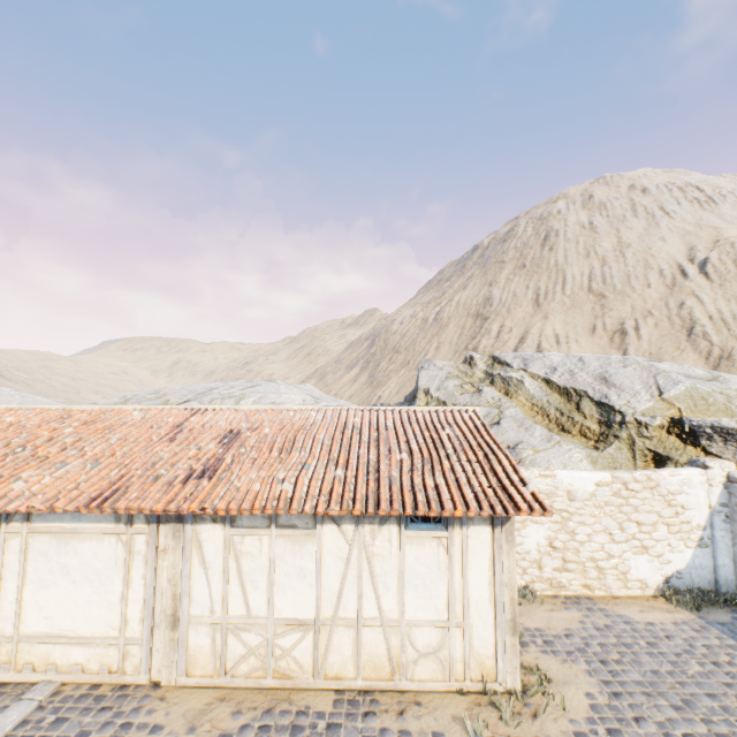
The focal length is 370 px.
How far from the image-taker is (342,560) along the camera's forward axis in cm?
622

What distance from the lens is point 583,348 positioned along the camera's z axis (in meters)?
35.1

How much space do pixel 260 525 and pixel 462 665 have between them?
4.02 metres

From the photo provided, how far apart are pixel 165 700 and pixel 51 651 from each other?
88.1 inches

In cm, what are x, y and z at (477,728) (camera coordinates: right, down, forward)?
(152, 503, 515)

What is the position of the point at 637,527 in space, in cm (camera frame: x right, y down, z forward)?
(670, 398, 919)

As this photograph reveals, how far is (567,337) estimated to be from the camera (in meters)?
37.1

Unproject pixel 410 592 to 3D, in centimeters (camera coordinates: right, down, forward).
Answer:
(70, 374, 615)

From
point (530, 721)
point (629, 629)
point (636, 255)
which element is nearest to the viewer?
point (530, 721)

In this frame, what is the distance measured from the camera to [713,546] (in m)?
9.07

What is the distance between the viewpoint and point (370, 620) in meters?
6.10

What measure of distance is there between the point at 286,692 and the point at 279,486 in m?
3.30

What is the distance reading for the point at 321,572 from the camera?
20.4ft

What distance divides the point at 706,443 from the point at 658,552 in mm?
3654

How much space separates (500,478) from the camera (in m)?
6.17

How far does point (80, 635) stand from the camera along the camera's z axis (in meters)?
6.21

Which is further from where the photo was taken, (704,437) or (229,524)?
(704,437)

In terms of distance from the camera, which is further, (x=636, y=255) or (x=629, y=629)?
(x=636, y=255)

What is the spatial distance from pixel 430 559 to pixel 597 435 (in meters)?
9.32

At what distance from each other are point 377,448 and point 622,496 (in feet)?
22.0

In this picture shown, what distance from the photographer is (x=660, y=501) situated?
30.3ft

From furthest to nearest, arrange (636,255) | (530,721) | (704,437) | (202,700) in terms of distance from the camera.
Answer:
(636,255)
(704,437)
(202,700)
(530,721)
